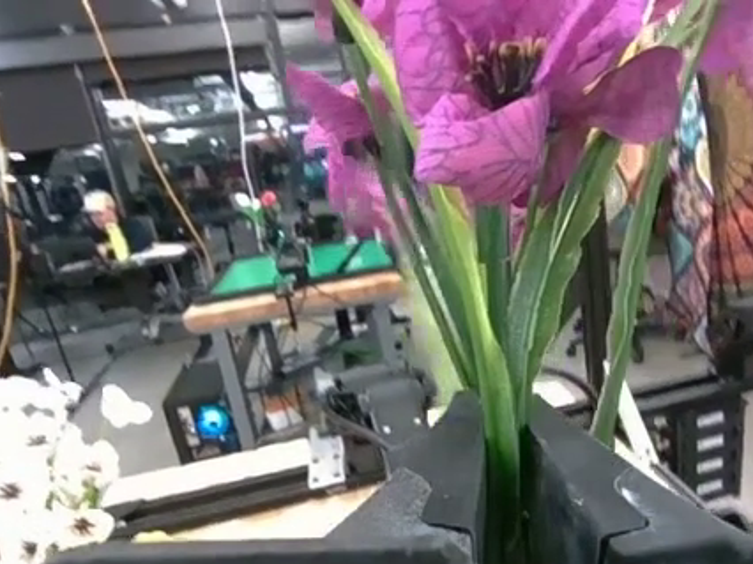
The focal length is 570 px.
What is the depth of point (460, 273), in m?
0.092
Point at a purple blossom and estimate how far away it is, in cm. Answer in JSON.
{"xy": [515, 82], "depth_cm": 8.6}
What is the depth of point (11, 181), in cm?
354.7
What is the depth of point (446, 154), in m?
0.081
